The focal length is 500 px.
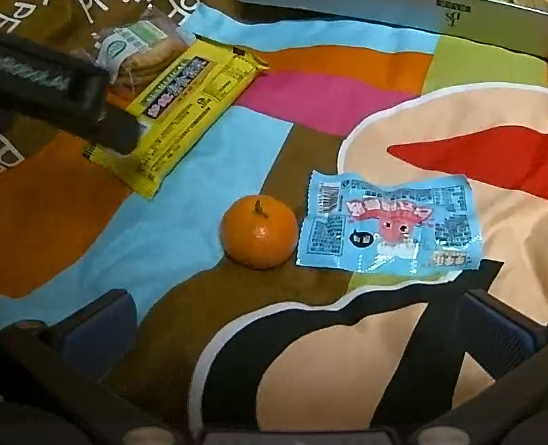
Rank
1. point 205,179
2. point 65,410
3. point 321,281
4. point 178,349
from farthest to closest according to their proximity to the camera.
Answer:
point 205,179, point 321,281, point 178,349, point 65,410

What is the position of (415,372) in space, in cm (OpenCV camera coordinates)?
(5.4, 5.8, 18.3)

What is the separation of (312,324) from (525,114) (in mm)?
177

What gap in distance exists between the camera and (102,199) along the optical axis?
0.837 feet

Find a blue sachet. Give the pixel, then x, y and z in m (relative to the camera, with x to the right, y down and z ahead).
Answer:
(392, 224), at (0.058, 0.002, 0.243)

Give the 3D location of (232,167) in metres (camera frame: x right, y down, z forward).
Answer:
(-0.022, -0.029, 0.269)

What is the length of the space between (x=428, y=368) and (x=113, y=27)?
0.297 m

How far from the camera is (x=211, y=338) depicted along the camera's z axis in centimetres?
18.4

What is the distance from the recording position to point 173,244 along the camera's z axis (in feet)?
0.778

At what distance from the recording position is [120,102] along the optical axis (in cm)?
29.7

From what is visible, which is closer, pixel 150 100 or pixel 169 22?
pixel 150 100

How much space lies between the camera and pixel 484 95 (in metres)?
0.272

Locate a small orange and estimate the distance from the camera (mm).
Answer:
(260, 231), 229 mm

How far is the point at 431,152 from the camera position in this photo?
27.2 cm

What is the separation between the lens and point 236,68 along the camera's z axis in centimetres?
28.4

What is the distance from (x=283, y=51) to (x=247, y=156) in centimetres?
10.2

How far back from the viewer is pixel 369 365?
0.612 ft

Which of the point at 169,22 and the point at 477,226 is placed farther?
the point at 169,22
